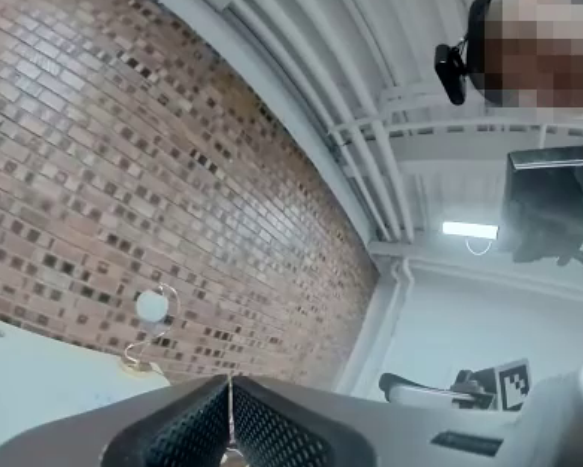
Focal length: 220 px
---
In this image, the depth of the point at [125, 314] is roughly 76.9 cm.
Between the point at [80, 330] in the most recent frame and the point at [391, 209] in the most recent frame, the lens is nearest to the point at [80, 330] in the most recent frame.
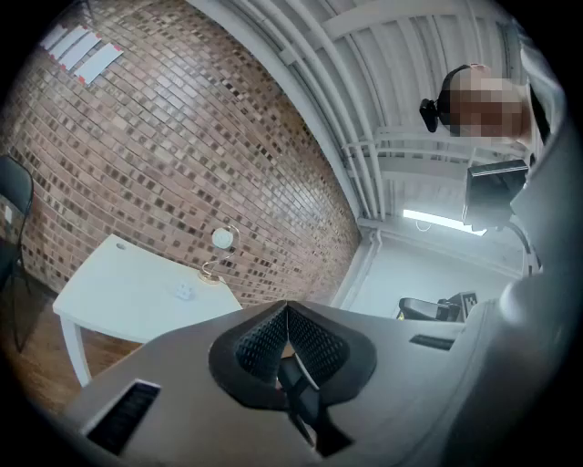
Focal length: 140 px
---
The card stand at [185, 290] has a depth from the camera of 56.7 cm.
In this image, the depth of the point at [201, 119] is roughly 64.4 cm.
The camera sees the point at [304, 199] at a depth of 146.9 cm.
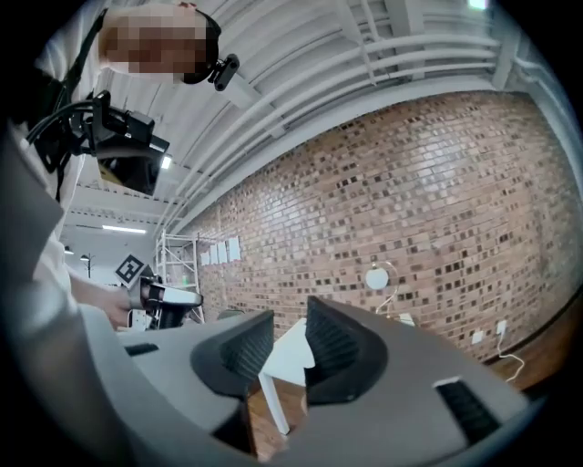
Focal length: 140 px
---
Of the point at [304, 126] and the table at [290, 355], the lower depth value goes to the table at [290, 355].
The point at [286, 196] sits 131.6 cm from the camera.
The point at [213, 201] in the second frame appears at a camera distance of 86.4 cm.
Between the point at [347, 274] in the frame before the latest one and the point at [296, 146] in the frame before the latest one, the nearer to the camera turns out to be the point at [296, 146] in the frame before the latest one.
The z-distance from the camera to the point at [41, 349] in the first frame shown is 39.1 cm.
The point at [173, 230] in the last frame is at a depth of 347.0 cm.
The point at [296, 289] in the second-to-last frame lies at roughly 182.4 cm from the camera.
